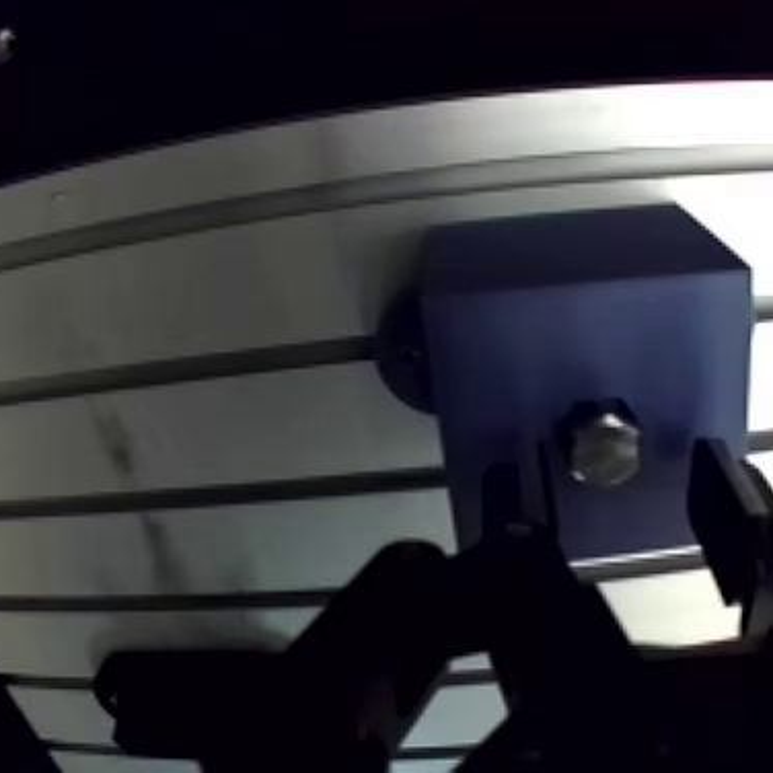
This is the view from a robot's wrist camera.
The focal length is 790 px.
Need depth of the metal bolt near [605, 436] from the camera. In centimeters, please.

Close to 18 cm.

